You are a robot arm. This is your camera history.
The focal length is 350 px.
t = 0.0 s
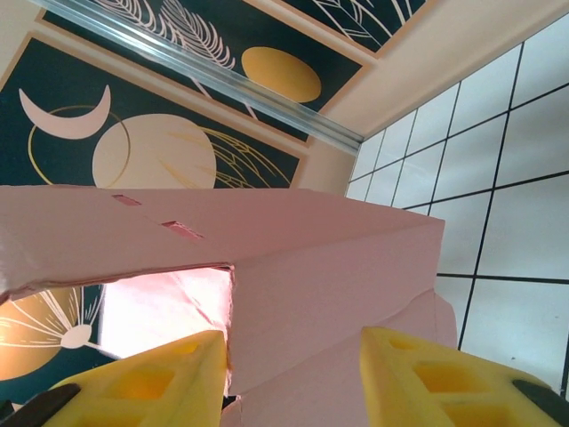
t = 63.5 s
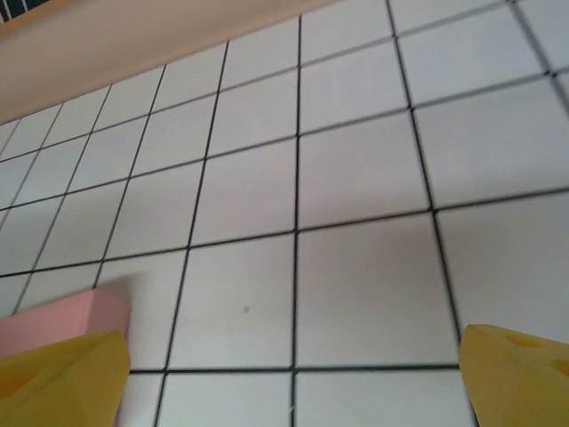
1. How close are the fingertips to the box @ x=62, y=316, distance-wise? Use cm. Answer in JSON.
{"answer_cm": 25}
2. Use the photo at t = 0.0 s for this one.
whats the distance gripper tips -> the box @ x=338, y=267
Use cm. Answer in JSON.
{"answer_cm": 4}
